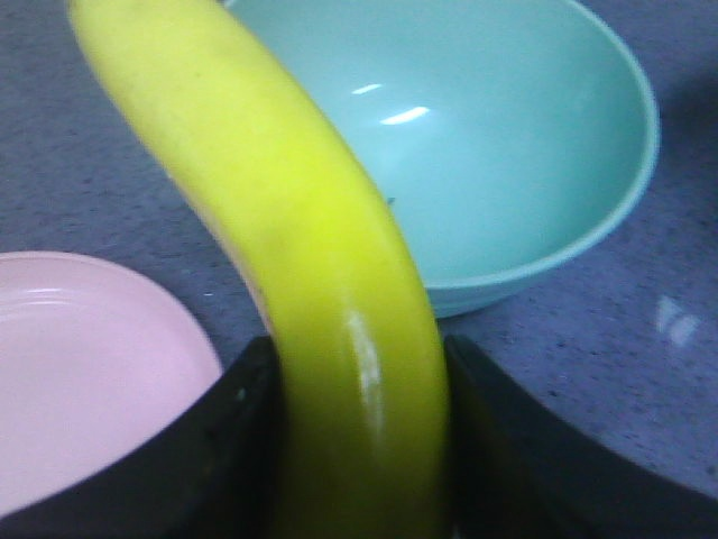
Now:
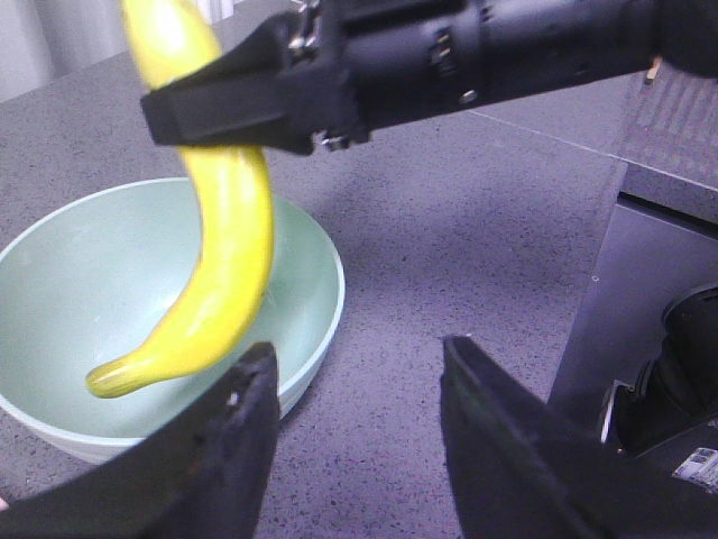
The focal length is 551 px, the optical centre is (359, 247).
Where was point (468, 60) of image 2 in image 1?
moved
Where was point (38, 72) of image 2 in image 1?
out of view
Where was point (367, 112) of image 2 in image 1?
moved
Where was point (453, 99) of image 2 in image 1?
moved
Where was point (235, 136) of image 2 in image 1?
moved
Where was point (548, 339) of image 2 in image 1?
out of view
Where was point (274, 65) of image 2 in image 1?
moved
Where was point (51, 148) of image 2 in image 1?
out of view
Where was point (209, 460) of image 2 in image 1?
on the gripper
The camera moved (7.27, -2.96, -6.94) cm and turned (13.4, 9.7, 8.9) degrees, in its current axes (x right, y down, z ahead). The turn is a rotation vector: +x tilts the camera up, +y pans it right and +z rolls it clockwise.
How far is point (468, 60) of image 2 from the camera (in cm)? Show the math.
Match in image 1: it moved, so can't triangulate
Depth by eye ≈ 20.5 cm
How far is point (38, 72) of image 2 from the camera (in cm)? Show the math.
Match in image 1: out of view, so can't triangulate
Depth by eye ≈ 65.6 cm
